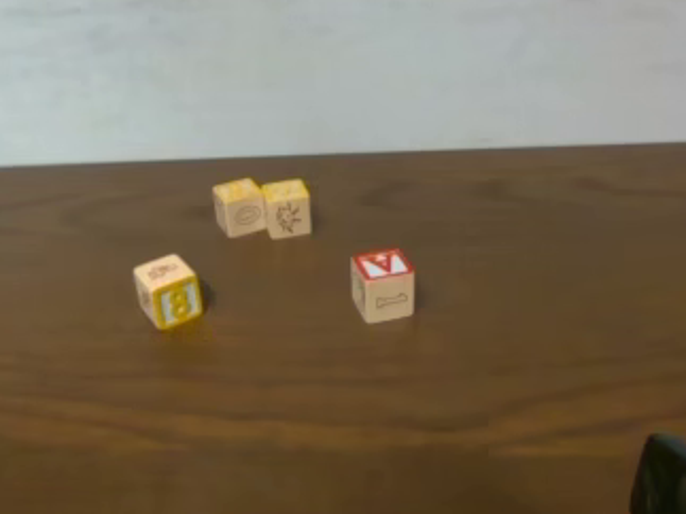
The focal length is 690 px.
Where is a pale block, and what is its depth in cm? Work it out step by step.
Pixel: (381, 268)
Opposite edges: (379, 252), (387, 320)
Apparent size = sqrt((387 - 379)^2 + (320 - 252)^2) = 68 px
Real size: about 3.9 cm
Depth = focal length * real size / apparent size = 690 * 3.9 / 68 = 39.6 cm
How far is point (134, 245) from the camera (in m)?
0.500
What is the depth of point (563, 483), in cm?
29.2
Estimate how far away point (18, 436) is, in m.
0.343
